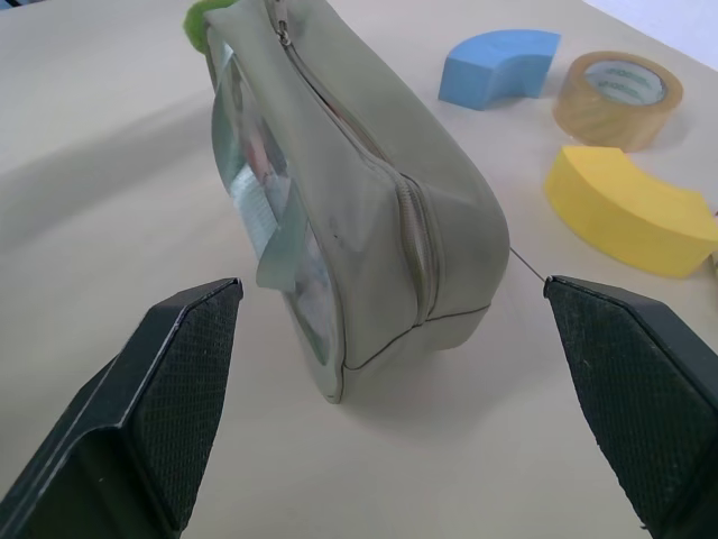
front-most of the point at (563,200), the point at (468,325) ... The point at (468,325).
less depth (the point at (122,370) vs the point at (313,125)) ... The point at (122,370).
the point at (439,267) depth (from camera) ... 193 millimeters.
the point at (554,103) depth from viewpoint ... 461 millimeters.
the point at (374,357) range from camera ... 218 millimeters.
